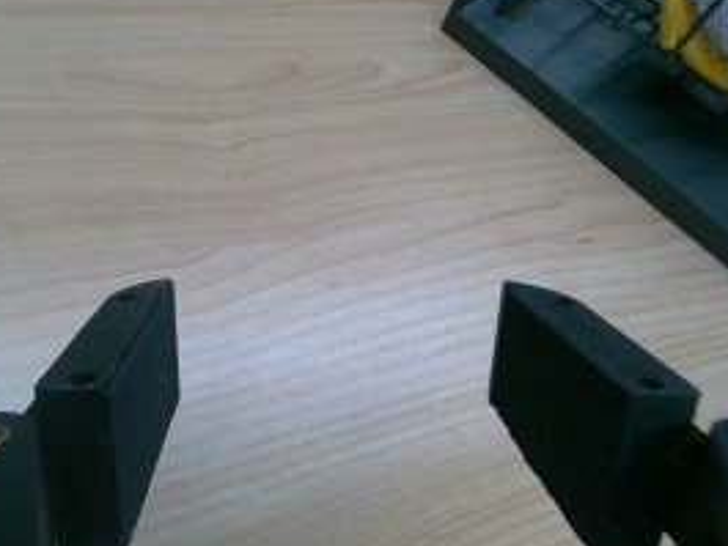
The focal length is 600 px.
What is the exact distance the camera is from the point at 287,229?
216 millimetres

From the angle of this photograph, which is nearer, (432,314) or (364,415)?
(364,415)

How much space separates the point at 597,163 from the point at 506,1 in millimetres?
95

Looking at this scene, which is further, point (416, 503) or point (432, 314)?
point (432, 314)

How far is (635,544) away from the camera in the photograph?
0.253ft

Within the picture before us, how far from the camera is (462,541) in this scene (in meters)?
0.174

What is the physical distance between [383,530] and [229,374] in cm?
6.3

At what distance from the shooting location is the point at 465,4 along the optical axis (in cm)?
32.0

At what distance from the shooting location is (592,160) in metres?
0.302

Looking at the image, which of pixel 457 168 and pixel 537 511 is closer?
pixel 537 511

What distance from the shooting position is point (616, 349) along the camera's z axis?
0.083 meters

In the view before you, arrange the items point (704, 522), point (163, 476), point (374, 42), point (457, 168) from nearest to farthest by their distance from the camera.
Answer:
point (704, 522), point (163, 476), point (457, 168), point (374, 42)

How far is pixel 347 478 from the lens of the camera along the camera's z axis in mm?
172

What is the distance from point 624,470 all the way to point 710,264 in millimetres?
240

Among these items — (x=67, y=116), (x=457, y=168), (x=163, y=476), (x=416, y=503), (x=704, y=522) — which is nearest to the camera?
(x=704, y=522)

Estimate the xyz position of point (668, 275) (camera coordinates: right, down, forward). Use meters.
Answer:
(0.126, 0.002, 0.269)

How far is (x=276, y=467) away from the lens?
16.6 cm

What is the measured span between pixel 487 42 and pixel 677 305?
155mm

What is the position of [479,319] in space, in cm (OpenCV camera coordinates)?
(4.0, 1.7, 22.2)

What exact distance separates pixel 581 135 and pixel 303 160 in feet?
0.470

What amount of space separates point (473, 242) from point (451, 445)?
86 millimetres

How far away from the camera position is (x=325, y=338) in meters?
0.196

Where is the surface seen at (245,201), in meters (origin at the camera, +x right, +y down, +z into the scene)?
(-0.044, -0.026, 0.216)
